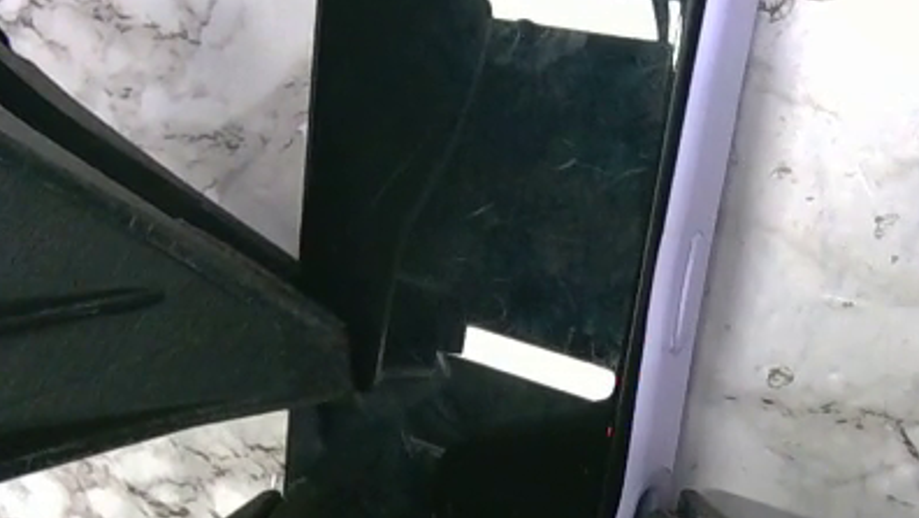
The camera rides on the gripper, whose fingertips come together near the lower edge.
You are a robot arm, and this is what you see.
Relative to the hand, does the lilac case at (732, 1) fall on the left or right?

right

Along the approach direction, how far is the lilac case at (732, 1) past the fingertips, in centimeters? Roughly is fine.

4

